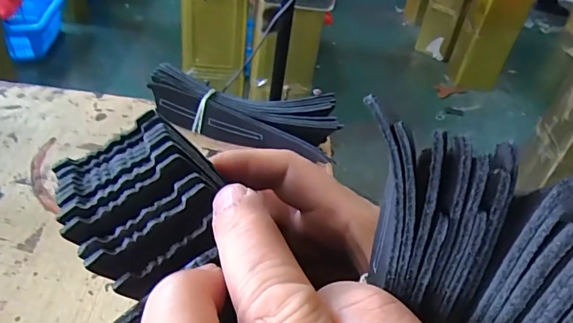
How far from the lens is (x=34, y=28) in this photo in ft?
6.124

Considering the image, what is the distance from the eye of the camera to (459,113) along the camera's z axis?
2.098 m

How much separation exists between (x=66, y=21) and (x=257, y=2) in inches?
50.70

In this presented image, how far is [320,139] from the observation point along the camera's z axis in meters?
0.432

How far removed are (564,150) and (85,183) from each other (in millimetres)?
1554

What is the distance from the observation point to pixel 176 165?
0.146m

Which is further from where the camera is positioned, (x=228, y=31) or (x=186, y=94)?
(x=228, y=31)

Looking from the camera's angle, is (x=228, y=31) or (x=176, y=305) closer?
(x=176, y=305)

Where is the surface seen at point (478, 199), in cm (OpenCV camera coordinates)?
(4.6, 0.9, 10.6)

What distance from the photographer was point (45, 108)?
44.3 centimetres

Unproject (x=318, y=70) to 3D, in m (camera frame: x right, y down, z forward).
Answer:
(0.158, -0.445, 2.182)

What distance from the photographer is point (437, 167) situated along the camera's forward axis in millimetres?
106

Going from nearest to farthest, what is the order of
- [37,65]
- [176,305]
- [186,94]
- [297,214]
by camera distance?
1. [176,305]
2. [297,214]
3. [186,94]
4. [37,65]

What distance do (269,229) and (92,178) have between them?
0.074 metres

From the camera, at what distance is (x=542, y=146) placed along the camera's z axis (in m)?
1.472

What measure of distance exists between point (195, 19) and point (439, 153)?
1.405 meters

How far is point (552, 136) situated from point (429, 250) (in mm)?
1583

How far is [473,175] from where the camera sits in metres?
0.105

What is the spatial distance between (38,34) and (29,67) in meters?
0.182

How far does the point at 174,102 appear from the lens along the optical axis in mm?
424

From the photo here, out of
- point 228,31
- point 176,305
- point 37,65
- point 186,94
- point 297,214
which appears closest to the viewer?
point 176,305

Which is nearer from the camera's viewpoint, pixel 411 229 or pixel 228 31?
pixel 411 229

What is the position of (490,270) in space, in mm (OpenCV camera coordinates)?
(51, 27, 111)
